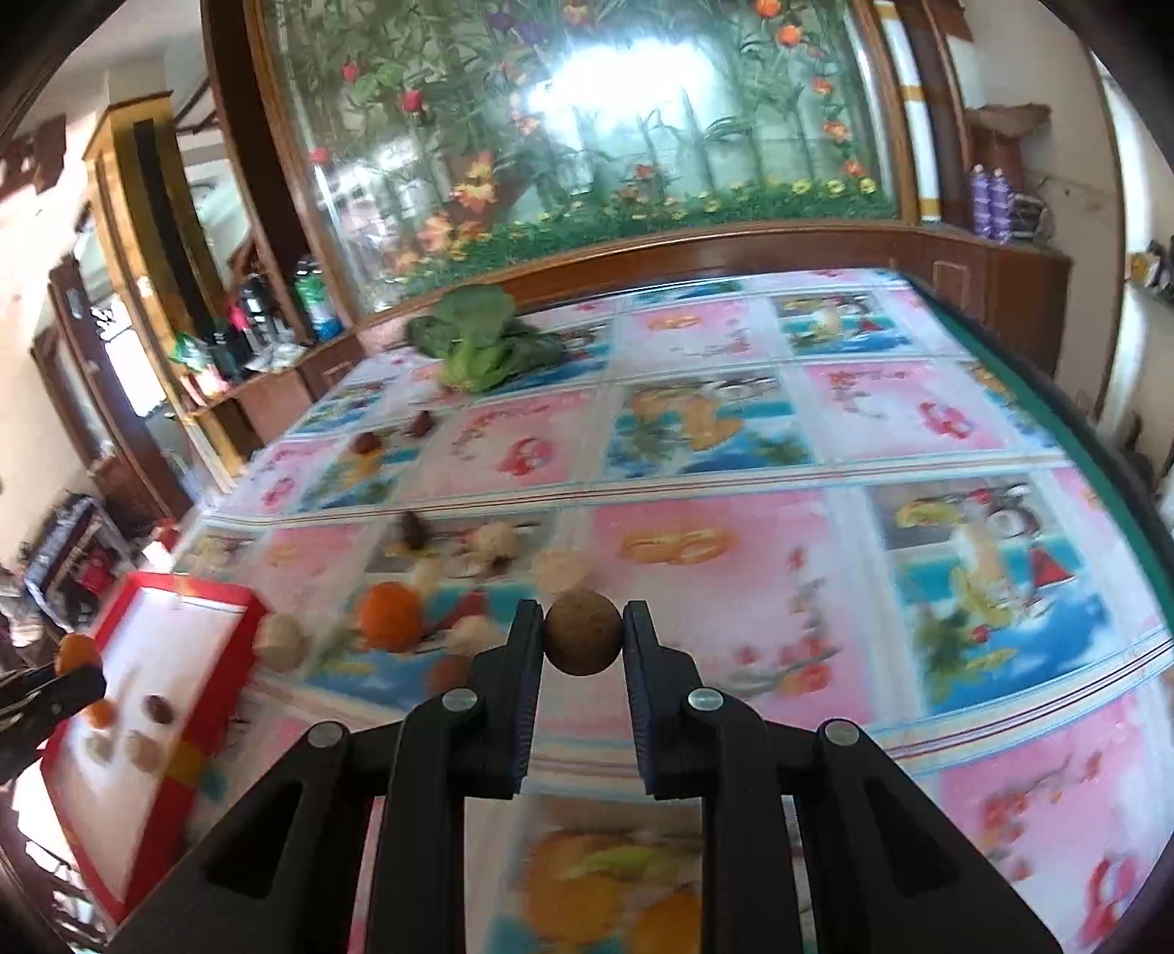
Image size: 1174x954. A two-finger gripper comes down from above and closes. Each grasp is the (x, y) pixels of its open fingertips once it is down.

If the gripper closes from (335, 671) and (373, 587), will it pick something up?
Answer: No

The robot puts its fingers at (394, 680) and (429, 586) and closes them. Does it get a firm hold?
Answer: Yes

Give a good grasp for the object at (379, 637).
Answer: [[364, 665], [440, 595]]

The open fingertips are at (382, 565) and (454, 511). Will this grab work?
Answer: Yes

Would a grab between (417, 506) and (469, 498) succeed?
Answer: No

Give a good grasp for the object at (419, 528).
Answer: [[392, 553], [442, 520]]

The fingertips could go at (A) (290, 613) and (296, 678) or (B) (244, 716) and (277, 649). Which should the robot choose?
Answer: A

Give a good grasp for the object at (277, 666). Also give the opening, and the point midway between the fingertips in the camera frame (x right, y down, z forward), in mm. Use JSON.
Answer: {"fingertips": [[274, 682], [298, 613]], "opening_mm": 51, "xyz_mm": [-174, 89, 214]}

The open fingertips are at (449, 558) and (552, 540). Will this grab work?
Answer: Yes

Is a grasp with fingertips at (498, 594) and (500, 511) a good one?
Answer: Yes

